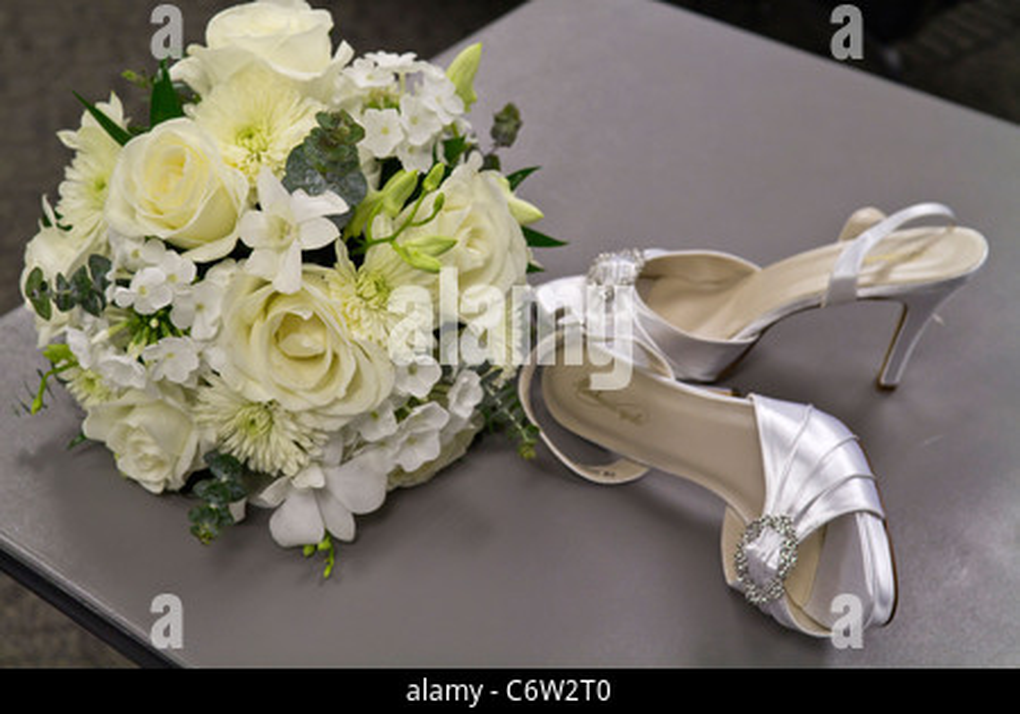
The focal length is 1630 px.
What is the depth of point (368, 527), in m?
0.786
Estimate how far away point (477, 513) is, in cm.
79.7
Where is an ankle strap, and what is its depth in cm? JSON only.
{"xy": [867, 243], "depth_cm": 83.0}
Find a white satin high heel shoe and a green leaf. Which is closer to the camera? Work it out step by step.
White satin high heel shoe: pixel (767, 295), depth ≈ 86.4 cm
Green leaf: pixel (329, 162), depth ≈ 71.7 cm
Compare the depths: 71.7 < 86.4
Closer to the camera: green leaf
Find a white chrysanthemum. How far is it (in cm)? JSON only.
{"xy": [89, 173], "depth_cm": 76.0}
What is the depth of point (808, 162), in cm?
99.4
